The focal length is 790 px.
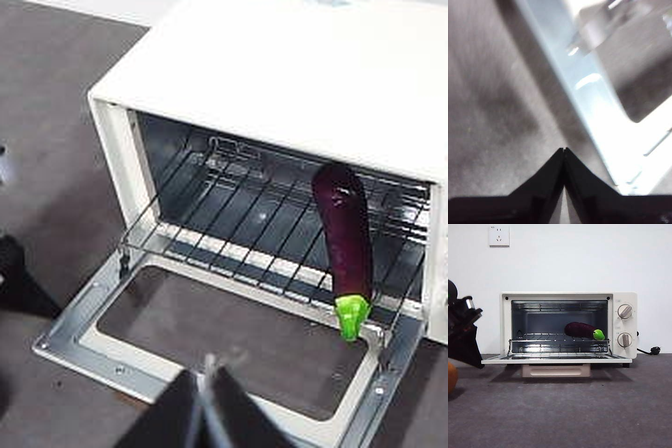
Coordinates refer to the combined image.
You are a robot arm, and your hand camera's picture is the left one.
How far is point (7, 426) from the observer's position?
668mm

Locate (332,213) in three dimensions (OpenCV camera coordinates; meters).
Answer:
(0.086, -0.008, 0.625)

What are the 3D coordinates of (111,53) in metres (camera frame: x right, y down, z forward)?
(-0.150, -0.228, 1.056)

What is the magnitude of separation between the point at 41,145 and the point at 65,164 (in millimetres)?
52

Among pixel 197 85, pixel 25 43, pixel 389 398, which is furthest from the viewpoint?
pixel 25 43

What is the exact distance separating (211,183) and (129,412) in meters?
0.257

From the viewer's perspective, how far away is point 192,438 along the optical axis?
10.5cm

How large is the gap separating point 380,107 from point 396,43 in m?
0.087

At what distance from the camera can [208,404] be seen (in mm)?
113

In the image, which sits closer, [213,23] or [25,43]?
[213,23]

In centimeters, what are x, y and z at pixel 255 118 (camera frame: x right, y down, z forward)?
(2.4, -8.0, 60.0)

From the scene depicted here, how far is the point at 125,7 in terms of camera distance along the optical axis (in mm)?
1098

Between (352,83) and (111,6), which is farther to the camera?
(111,6)

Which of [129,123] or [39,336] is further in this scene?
[39,336]

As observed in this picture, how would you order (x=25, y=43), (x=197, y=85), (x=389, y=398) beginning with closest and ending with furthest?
(x=389, y=398) < (x=197, y=85) < (x=25, y=43)

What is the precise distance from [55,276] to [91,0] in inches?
19.61

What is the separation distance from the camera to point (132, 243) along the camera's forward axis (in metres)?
0.764

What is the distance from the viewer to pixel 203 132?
798 mm

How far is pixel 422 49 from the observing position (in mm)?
638

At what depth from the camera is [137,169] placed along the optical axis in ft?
2.289

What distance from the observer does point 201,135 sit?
0.797 metres

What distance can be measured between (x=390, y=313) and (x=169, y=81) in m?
0.264

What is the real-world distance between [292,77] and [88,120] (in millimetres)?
390
